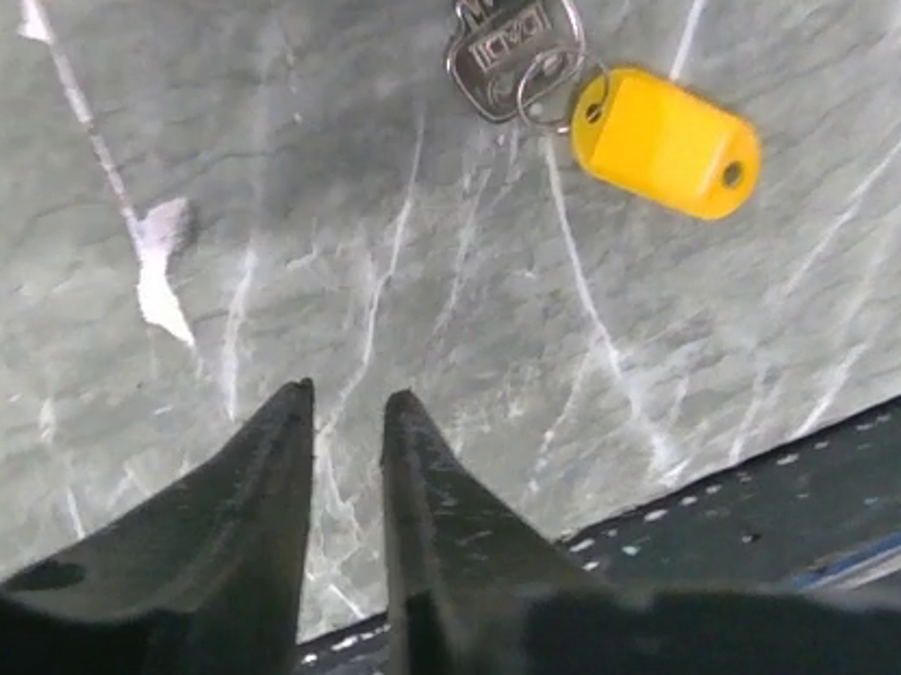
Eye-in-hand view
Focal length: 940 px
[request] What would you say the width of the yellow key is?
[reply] Around 0.9 inches.
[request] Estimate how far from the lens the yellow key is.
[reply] Around 7.3 inches.
